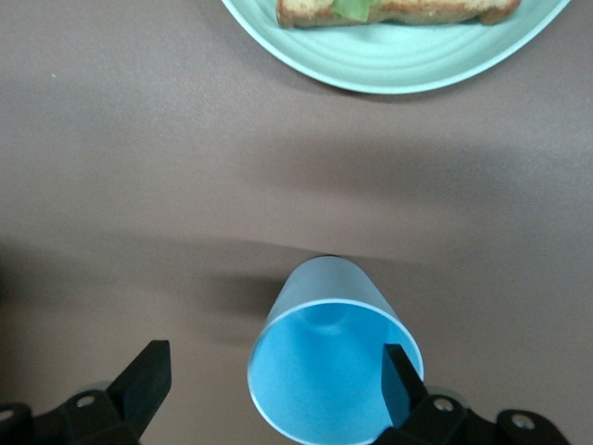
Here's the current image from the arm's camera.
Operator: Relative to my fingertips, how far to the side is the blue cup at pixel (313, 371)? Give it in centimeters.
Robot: right: 1.9 centimeters
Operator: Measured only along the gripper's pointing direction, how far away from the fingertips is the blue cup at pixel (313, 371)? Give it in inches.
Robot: 1.8 inches
